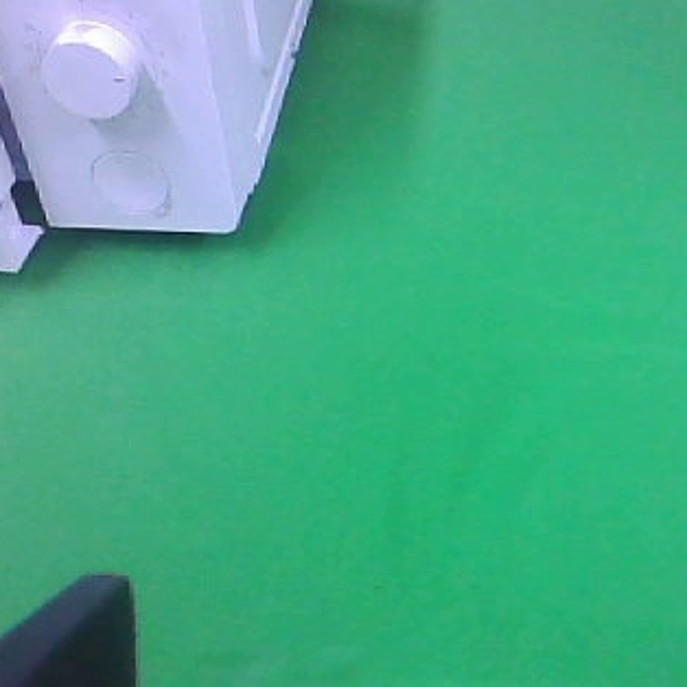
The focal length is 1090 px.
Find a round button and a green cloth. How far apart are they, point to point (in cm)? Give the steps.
Round button: pixel (90, 68), depth ≈ 43.9 cm
Green cloth: pixel (611, 316), depth ≈ 50.6 cm
Difference in the image plane ≈ 23.8 cm
Depth difference = 50.6 - 43.9 = 6.7 cm
Straight-line distance = √(difference in the image plane² + depth difference²) = √(23.8² + 6.7²) = 24.7 cm
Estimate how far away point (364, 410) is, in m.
0.468
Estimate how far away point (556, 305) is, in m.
0.512
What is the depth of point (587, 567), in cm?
41.3
